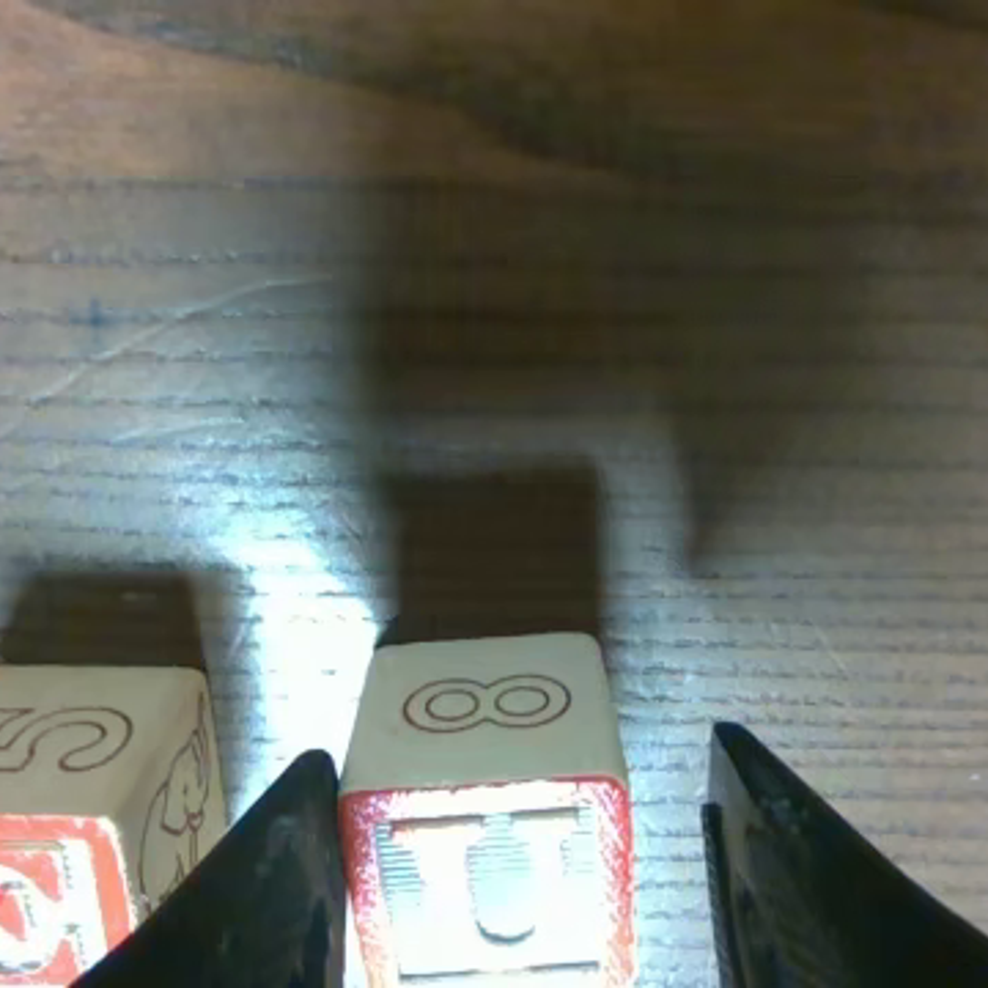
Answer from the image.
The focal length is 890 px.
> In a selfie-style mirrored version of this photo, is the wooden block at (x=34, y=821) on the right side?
yes
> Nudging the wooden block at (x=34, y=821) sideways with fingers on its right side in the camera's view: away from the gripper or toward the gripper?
away from the gripper
